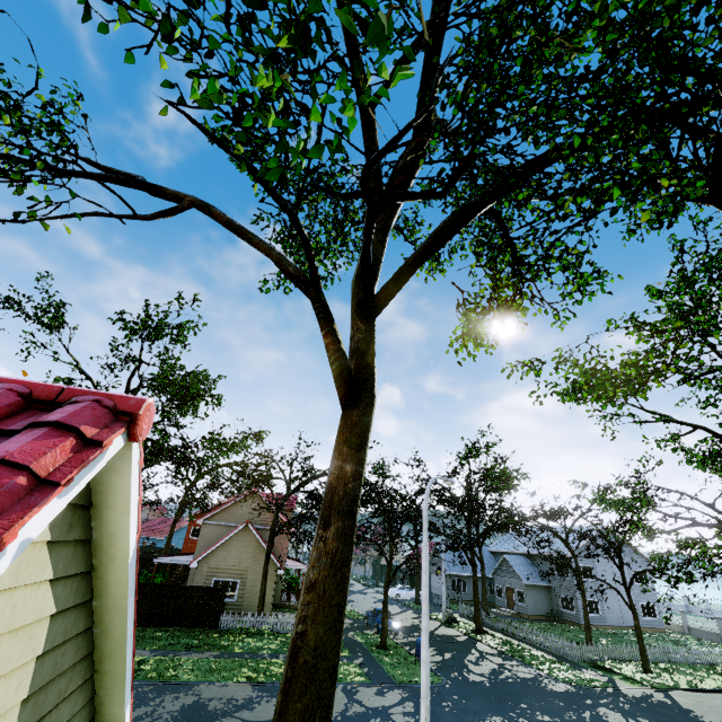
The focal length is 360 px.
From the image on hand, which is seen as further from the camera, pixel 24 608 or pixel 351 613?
pixel 351 613

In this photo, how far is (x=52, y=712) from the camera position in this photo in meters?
3.00

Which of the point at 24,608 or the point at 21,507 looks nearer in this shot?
the point at 21,507

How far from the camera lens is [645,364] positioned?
1015 cm

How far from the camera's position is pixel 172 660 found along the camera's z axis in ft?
58.1

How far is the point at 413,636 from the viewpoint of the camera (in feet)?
89.2

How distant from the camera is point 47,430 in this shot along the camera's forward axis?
2.21 metres

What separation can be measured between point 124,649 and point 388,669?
2104 cm

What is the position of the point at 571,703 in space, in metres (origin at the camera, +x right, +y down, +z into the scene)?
(10.00, 16.27, 17.16)

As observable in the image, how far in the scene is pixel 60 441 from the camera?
216 cm

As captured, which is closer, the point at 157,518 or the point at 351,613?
the point at 351,613

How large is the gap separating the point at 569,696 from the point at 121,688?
76.3ft

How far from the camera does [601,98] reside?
7.15m

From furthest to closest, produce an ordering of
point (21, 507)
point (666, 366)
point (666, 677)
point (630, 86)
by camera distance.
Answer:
point (666, 677) → point (666, 366) → point (630, 86) → point (21, 507)

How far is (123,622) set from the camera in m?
3.51

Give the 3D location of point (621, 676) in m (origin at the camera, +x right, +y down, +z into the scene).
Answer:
(15.82, 19.19, 21.97)

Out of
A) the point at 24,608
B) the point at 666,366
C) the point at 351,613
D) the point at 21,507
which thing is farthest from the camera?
the point at 351,613

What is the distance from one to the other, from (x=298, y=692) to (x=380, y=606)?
1534 inches

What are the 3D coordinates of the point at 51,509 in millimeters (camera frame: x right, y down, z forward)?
(-1641, 786, 1913)

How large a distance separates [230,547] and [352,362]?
25.7m

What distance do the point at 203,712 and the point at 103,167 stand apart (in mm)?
19438

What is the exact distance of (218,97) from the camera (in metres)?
5.56

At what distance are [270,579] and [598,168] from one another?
3188 cm
